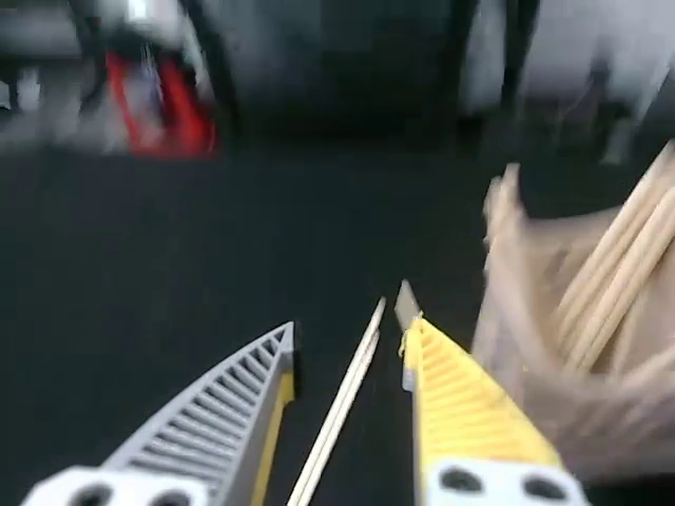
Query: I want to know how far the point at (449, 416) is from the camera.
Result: 9.1cm
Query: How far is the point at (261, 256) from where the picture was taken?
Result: 39.4cm
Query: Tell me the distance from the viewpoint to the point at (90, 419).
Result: 32.6cm
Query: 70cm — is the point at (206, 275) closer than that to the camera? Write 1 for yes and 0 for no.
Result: 1
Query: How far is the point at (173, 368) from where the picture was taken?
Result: 34.1cm
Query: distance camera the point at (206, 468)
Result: 7.9cm
